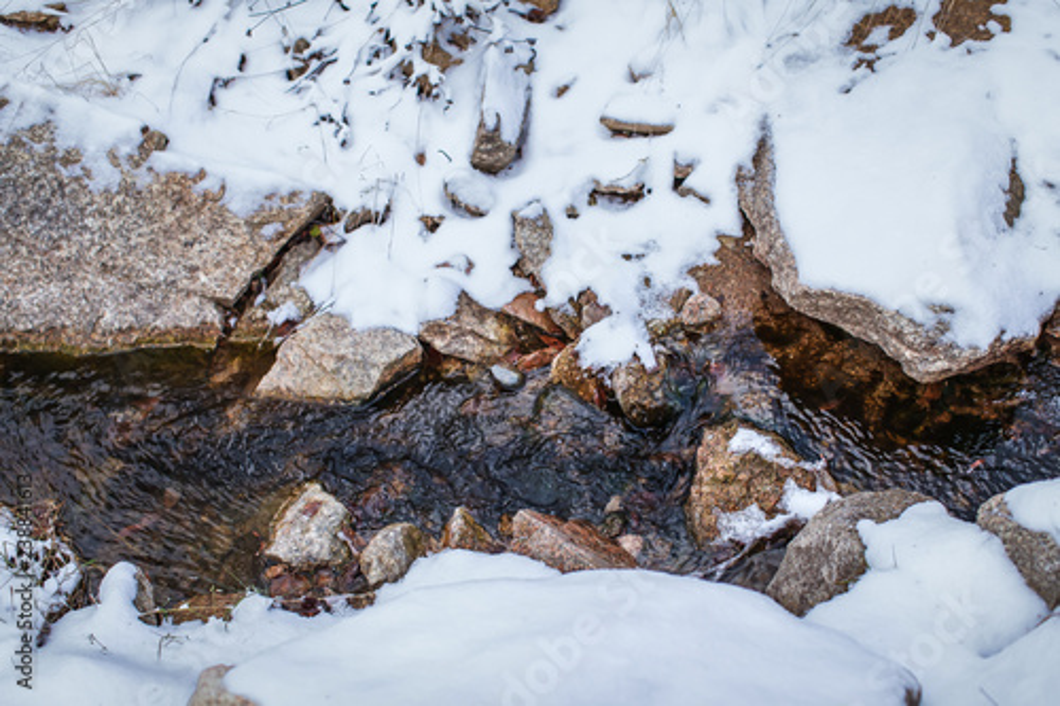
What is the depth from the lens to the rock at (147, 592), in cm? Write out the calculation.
Opposite edges: (137, 567), (151, 625)
Real span across the line of sight ≈ 28.9 cm
Apparent span = √((151 − 137)² + (625 − 567)²) = 60 px
Focal length ≈ 580 px
Distance = focal length × real span / apparent span = 580 × 28.9 / 60 = 279.4 cm
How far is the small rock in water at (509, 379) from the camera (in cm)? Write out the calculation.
Opposite edges: (489, 369), (524, 383)
Real span across the line of sight ≈ 27.7 cm
Apparent span = √((524 − 489)² + (383 − 369)²) = 38 px
Distance = focal length × real span / apparent span = 580 × 27.7 / 38 = 422.8 cm
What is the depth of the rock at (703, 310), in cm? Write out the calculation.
Opposite edges: (679, 313), (722, 313)
Real span across the line of sight ≈ 30.7 cm
Apparent span = 722 − 679 = 43 px
Distance = focal length × real span / apparent span = 580 × 30.7 / 43 = 414.1 cm
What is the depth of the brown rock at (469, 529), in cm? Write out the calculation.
Opposite edges: (443, 546), (502, 547)
Real span across the line of sight ≈ 34.2 cm
Apparent span = √((502 − 443)² + (547 − 546)²) = 59 px
Distance = focal length × real span / apparent span = 580 × 34.2 / 59 = 336.2 cm
